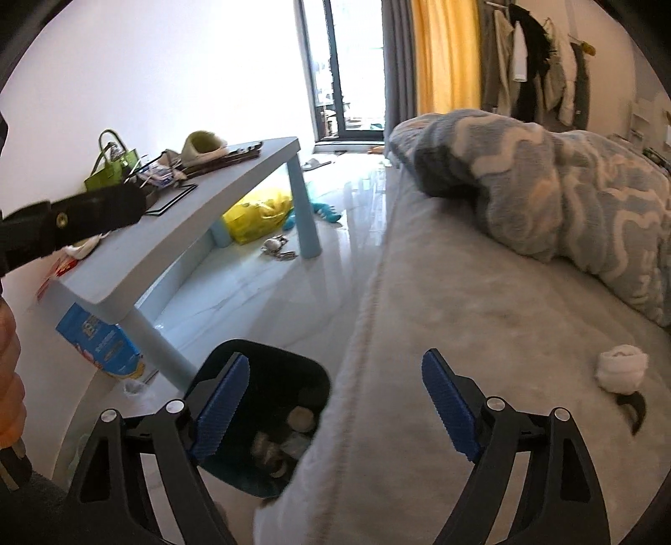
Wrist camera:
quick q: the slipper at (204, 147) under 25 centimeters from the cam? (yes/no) no
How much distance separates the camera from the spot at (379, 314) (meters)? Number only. 0.227
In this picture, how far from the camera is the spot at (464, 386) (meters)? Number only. 0.081
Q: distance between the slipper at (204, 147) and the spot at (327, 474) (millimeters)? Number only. 752
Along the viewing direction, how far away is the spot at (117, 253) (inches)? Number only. 13.4
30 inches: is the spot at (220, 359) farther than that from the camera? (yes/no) no
